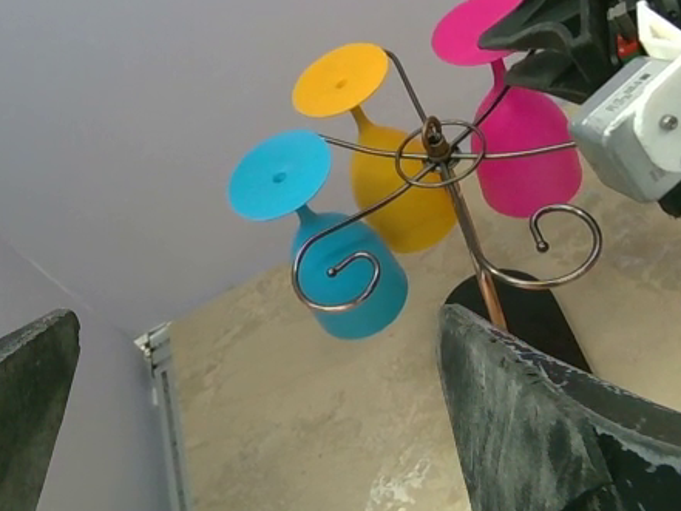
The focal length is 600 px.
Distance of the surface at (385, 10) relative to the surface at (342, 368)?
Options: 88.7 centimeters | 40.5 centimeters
40.5 centimeters
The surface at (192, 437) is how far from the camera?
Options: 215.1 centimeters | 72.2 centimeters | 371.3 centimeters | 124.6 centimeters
72.2 centimeters
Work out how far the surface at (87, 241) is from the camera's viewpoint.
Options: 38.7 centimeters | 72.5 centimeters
72.5 centimeters
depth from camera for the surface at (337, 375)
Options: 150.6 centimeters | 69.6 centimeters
69.6 centimeters
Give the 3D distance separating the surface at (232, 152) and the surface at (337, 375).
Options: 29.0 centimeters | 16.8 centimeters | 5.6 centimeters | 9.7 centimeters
29.0 centimeters
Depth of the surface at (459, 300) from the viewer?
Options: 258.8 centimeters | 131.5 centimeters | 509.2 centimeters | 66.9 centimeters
66.9 centimeters
